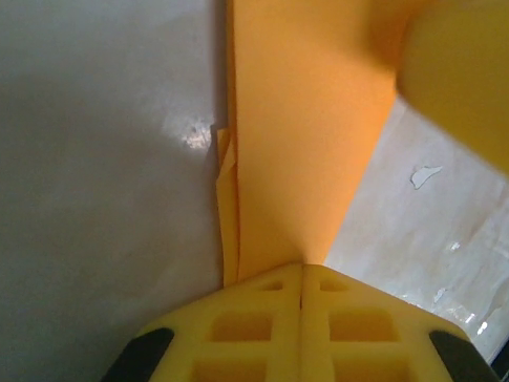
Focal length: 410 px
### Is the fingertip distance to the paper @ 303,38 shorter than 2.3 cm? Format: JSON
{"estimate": false}

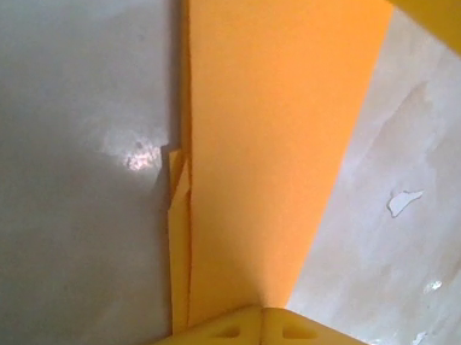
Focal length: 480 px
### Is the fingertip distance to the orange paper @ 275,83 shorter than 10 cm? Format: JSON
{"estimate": true}

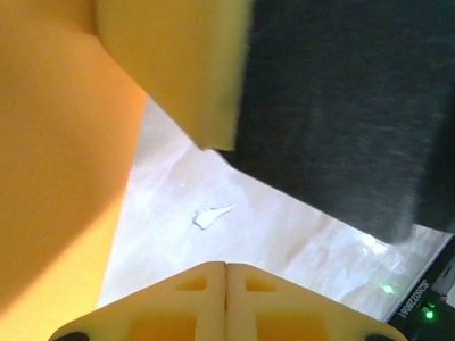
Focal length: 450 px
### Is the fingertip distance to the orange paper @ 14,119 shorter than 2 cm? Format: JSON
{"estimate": false}

